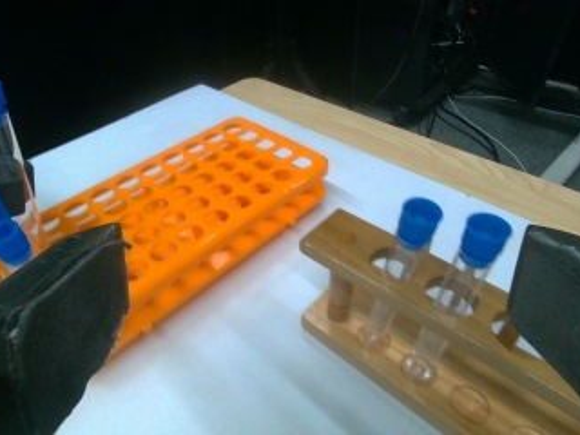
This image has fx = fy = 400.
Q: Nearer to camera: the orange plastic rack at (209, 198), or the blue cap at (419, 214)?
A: The blue cap.
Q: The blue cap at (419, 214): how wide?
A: 1.5 cm.
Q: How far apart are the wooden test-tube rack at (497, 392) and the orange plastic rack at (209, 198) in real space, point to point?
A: 22.0 cm.
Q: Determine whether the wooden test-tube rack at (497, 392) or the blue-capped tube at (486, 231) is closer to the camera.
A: The blue-capped tube.
